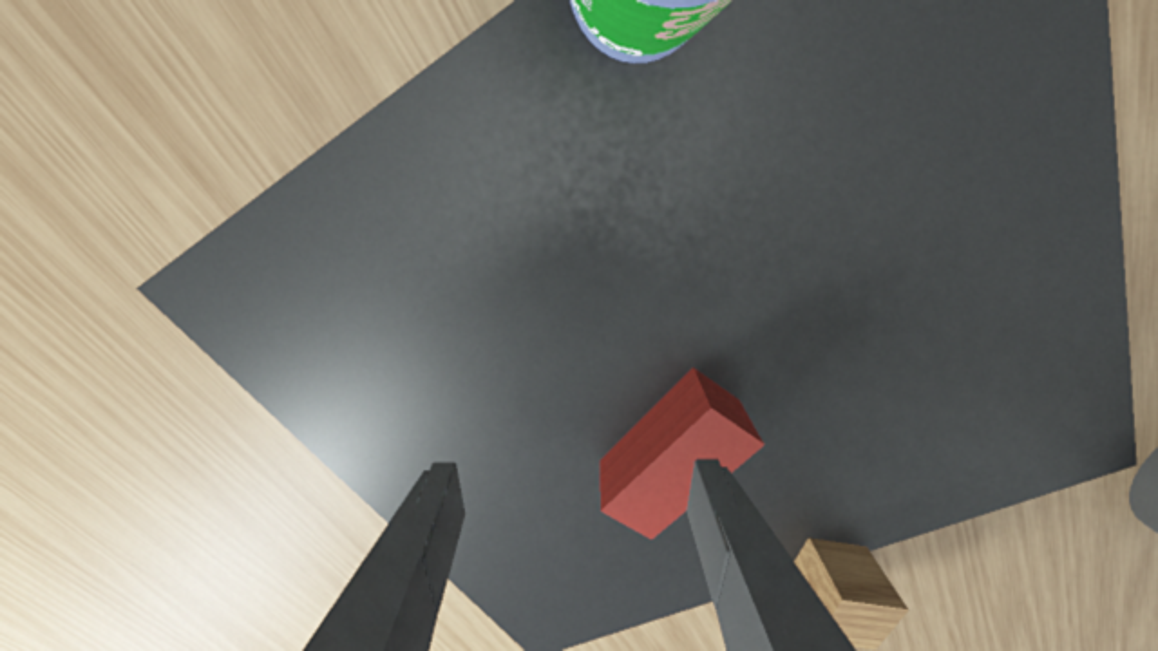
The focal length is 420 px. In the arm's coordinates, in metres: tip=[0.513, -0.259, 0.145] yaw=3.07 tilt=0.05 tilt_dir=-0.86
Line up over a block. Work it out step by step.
Block: at (670, 451)
Where the gripper would land: (581, 354)
Error right in the picture ~ 0.035 m
Error up in the picture ~ -0.026 m
Picture right, in the arm's axes = (cos(yaw), sin(yaw)) = (cos(3.07), sin(3.07)) = (-0.997, 0.072)
Picture up, in the arm's axes = (-sin(yaw), cos(yaw)) = (-0.072, -0.997)
Move = error right * picture right + error up * picture up = 0.035 * (-0.997, 0.072) + (-0.026) * (-0.072, -0.997) = (-0.033, 0.028) m
Goal = tip + move = (0.513, -0.259) + (-0.033, 0.028) = (0.480, -0.231) m
Length of the move = sqrt((-0.033)**2 + 0.028**2) = 0.043 m
Lined up to begin with (within 0.02 m)? 0.043 >= 0.02, so no
